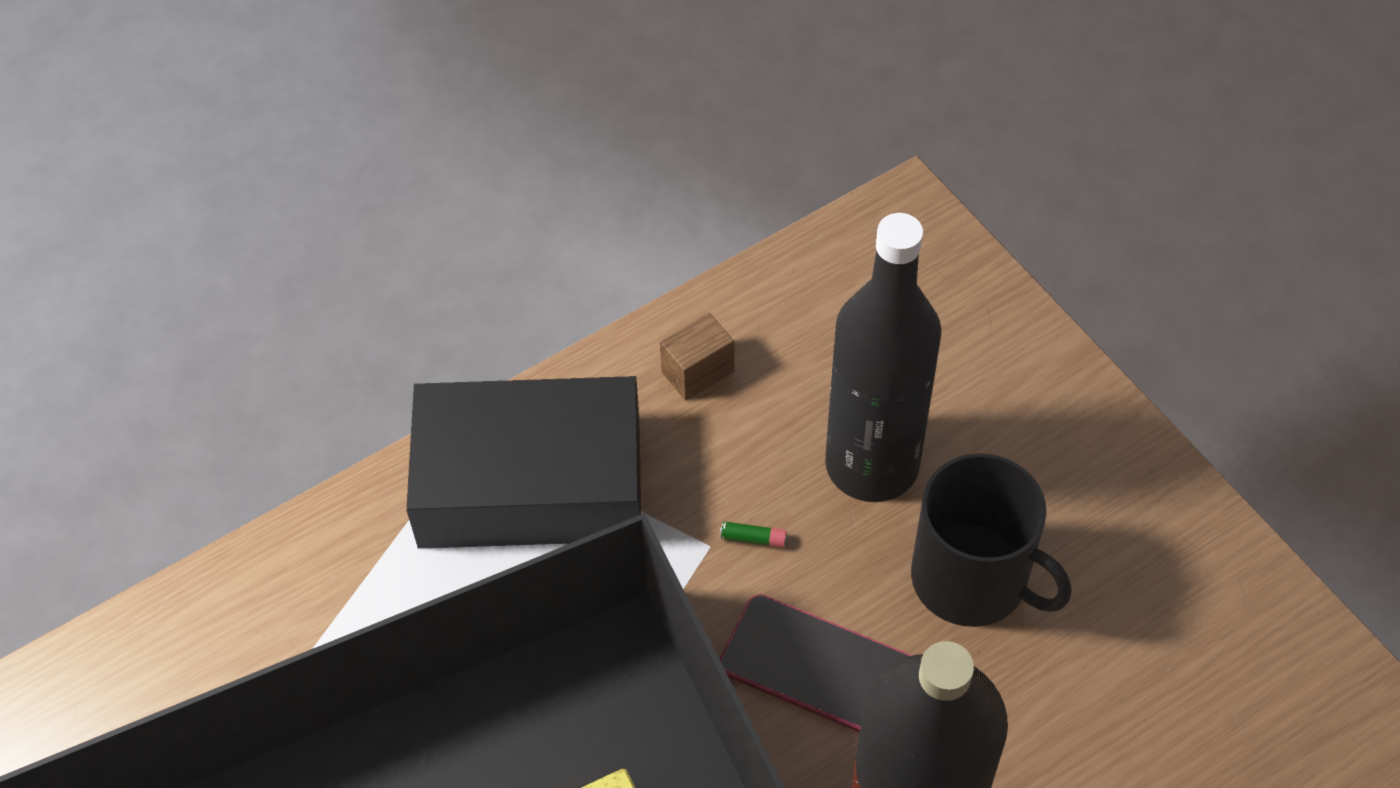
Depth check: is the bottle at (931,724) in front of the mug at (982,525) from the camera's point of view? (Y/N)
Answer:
Y
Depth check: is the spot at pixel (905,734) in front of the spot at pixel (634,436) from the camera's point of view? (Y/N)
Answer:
Y
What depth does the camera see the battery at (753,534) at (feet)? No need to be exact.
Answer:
5 feet
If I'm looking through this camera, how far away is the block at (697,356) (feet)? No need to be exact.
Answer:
5 feet
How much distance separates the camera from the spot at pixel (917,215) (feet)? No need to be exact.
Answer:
5 feet
